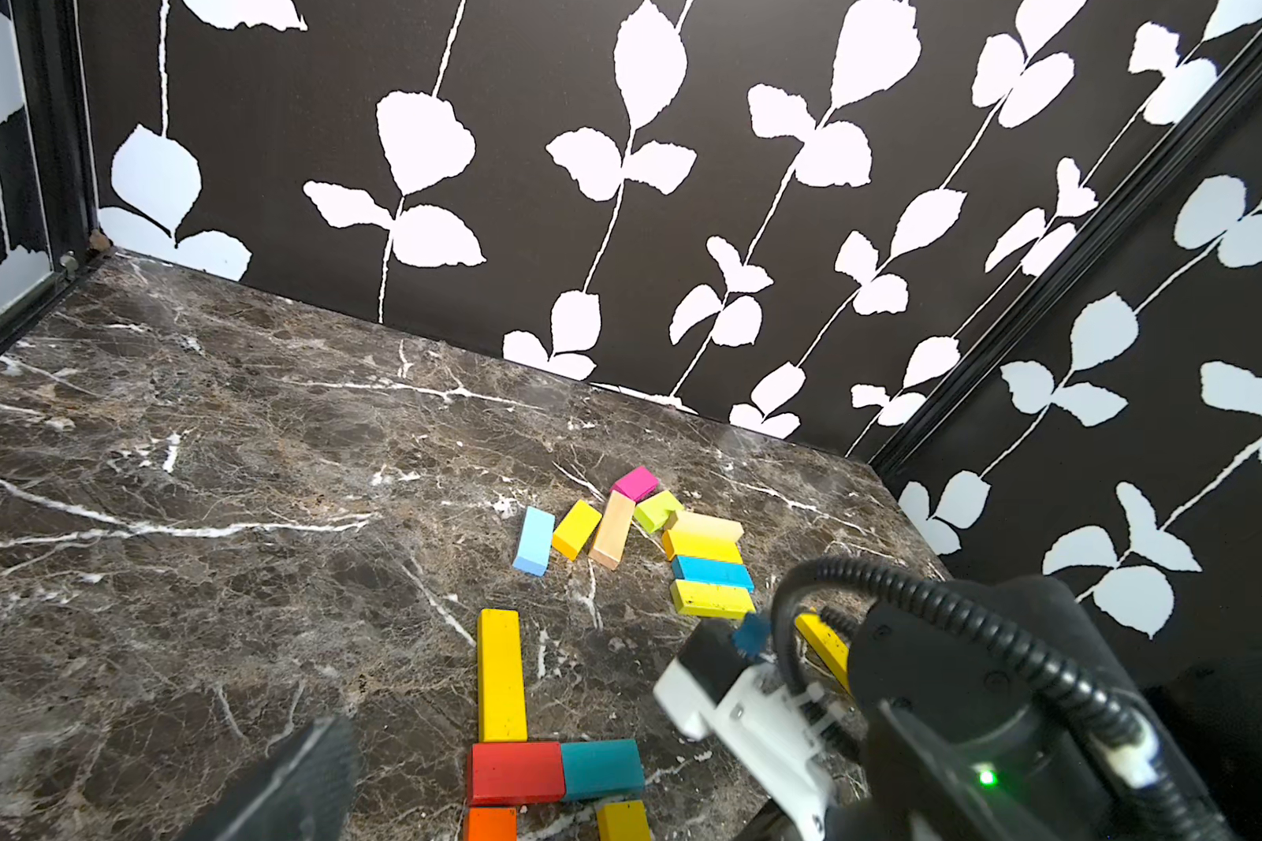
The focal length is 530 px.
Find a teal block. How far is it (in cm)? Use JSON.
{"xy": [601, 765], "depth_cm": 36.0}
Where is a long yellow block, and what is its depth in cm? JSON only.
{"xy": [717, 600], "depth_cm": 52.8}
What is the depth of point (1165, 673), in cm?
63.9
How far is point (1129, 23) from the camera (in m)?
0.626
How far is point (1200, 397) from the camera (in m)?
0.649
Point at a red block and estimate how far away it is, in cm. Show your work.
Position in the image: (512, 772)
Opposite edges: (467, 775), (562, 772)
Span in the image = sqrt((562 - 467)**2 + (775 - 772)**2) = 95 px
True span ~ 6.1 cm
Depth = focal length * true span / span in the image = 530 * 6.1 / 95 = 34.0 cm
